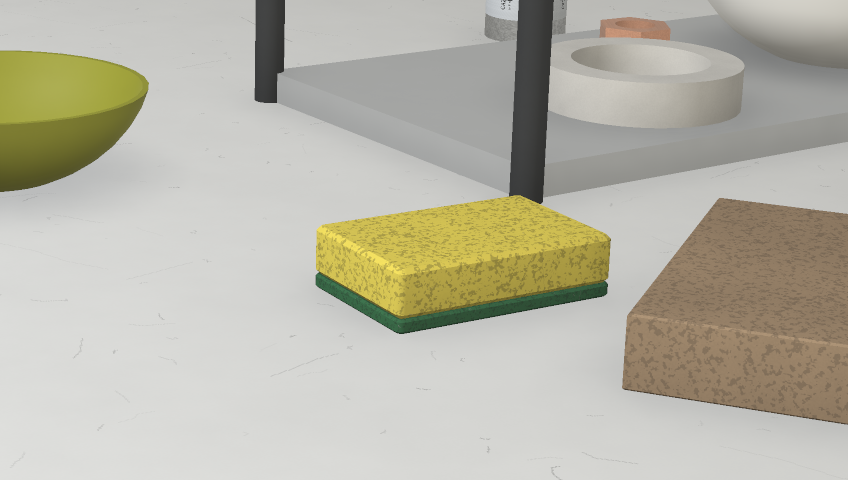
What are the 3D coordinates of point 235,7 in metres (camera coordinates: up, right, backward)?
(0.160, -0.129, -1.430)

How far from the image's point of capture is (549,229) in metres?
0.873

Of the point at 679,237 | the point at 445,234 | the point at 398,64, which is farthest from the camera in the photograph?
the point at 398,64

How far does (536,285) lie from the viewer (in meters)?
0.853

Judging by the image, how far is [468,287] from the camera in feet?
2.737

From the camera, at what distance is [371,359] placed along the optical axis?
796 mm

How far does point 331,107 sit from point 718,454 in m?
0.463

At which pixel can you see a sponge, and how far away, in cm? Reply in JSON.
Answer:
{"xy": [461, 262], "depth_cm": 83.0}

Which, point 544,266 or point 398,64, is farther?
point 398,64

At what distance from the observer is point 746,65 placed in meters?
1.234

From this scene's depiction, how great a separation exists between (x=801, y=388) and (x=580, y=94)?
36.7 cm

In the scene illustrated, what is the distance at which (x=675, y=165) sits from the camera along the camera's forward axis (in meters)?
1.063

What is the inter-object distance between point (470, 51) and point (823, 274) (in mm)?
463

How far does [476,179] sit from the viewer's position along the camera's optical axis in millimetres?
1037

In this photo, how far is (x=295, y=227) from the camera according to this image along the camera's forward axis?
3.128 feet

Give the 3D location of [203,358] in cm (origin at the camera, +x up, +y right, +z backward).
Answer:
(-4.5, -8.4, -79.1)

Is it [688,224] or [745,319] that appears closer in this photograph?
[745,319]

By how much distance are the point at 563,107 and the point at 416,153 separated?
8.6 centimetres
